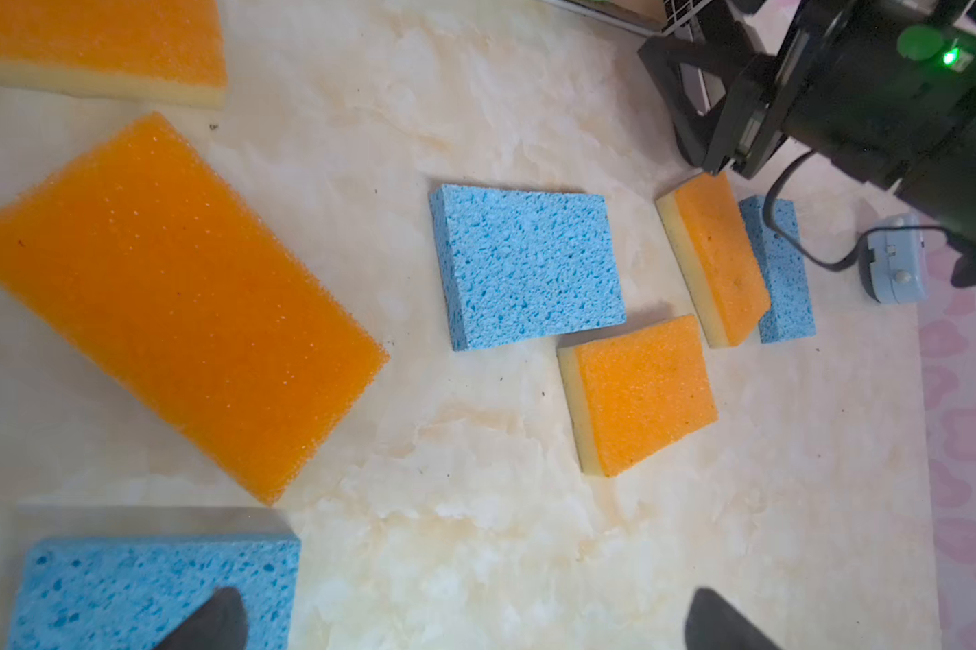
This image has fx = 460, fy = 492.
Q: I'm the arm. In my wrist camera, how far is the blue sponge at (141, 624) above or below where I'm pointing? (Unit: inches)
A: 1.7 down
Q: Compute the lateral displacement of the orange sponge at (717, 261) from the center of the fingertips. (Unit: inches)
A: 7.5 to the right
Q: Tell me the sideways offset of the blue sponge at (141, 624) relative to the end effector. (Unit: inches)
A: 3.8 to the left
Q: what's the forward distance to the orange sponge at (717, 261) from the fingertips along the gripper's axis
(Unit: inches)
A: 10.3
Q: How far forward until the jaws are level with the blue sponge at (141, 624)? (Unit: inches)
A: 1.2
